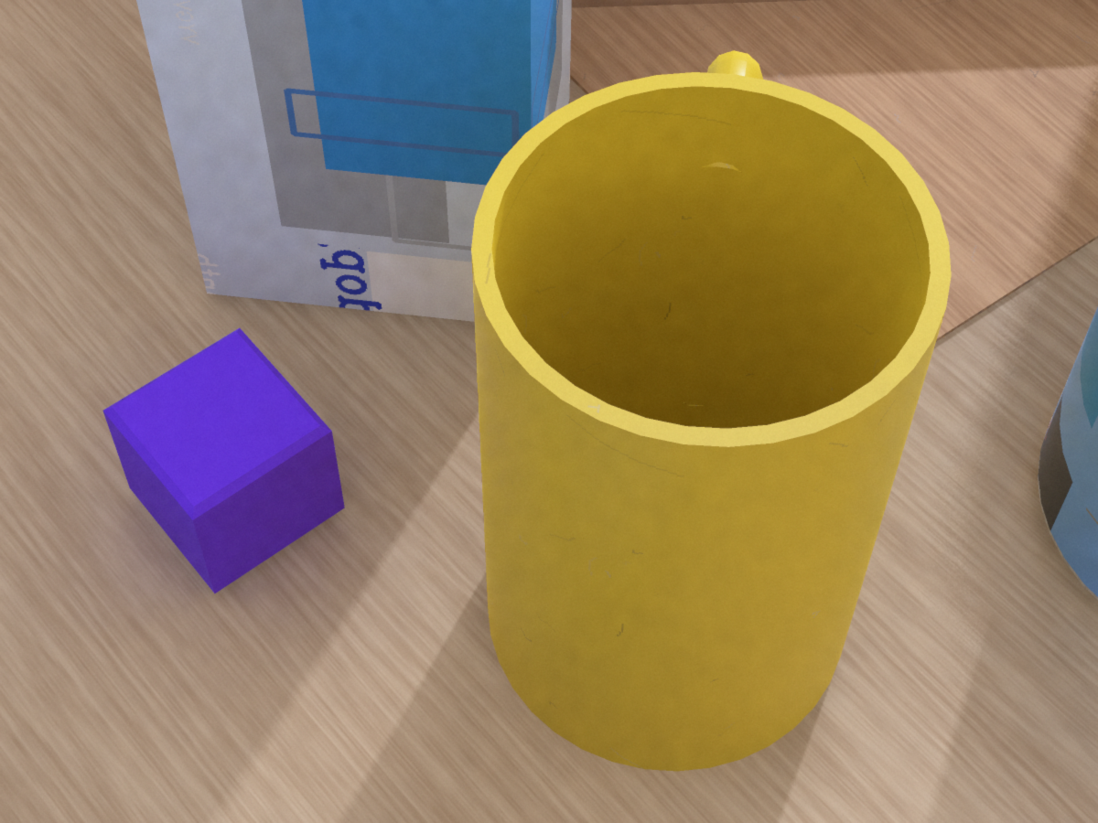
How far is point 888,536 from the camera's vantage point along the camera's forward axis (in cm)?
37.3

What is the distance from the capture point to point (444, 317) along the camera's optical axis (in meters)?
0.401

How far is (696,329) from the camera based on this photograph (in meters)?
0.342

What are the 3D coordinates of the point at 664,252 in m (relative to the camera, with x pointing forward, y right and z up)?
(0.324, 0.020, 0.028)

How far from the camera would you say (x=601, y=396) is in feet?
1.167

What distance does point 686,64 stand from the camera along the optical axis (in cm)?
44.4

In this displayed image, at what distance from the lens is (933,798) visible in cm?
34.2

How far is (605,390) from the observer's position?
1.163 feet

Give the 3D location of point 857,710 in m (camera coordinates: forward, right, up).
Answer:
(0.352, 0.058, -0.057)

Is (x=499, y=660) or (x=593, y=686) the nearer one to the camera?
(x=593, y=686)

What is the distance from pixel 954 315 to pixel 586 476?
16.0 cm

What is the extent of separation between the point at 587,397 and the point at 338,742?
0.119 metres

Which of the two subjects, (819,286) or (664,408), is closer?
(819,286)

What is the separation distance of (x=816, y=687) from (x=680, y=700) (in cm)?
3.5

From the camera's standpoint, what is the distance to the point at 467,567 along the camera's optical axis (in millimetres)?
368

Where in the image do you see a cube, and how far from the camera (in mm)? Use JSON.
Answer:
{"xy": [227, 458], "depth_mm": 345}

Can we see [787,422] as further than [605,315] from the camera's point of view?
No

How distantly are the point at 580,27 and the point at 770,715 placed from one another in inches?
7.51
